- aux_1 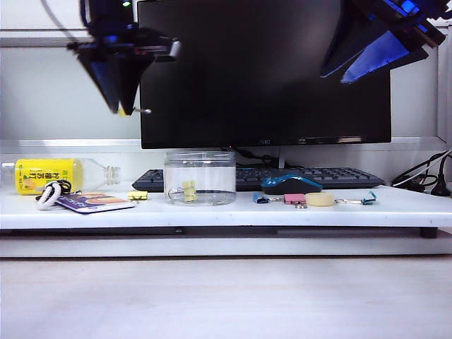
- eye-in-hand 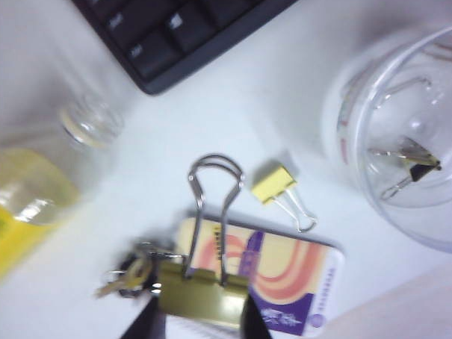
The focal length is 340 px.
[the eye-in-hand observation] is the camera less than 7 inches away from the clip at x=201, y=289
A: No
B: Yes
B: Yes

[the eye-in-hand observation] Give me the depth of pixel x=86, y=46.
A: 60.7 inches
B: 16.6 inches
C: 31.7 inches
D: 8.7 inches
D: 8.7 inches

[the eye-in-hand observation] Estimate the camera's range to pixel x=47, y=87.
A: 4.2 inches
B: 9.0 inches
B: 9.0 inches

